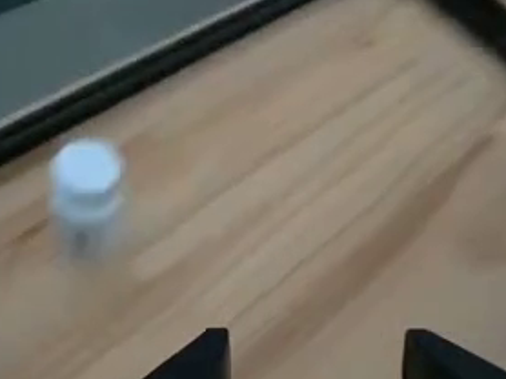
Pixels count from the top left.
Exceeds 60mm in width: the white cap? no
